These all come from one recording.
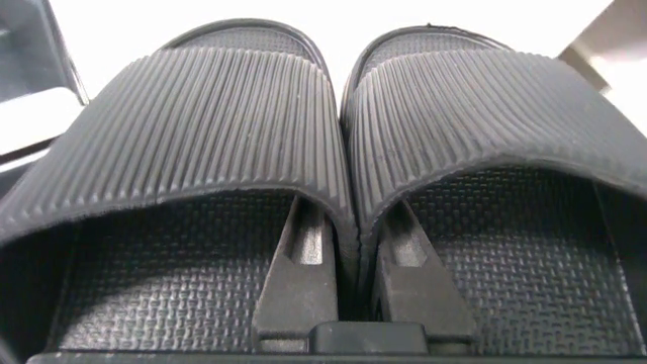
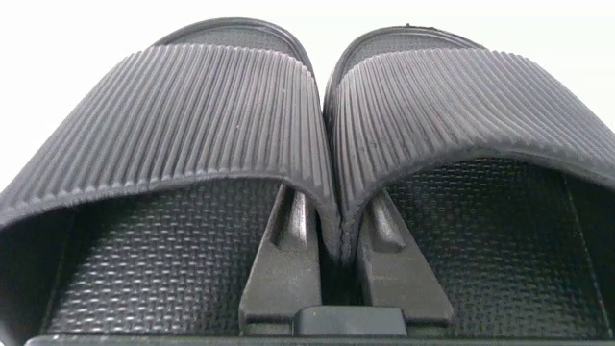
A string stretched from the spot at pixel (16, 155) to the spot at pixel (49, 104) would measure 5 centimeters.
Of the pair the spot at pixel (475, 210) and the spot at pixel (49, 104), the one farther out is the spot at pixel (49, 104).
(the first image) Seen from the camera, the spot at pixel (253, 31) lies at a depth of 17 centimeters.
